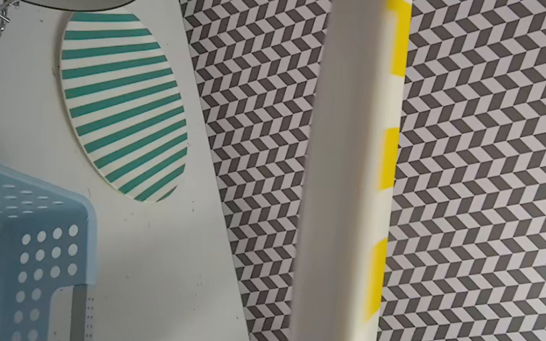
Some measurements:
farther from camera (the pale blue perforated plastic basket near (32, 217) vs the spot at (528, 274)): The spot at (528, 274)
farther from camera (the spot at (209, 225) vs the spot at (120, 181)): The spot at (209, 225)
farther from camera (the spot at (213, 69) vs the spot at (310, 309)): The spot at (213, 69)
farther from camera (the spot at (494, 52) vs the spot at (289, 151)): The spot at (289, 151)
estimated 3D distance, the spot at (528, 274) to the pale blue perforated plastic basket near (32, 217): 71 cm
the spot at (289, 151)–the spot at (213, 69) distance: 21 cm
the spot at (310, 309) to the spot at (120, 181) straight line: 55 cm
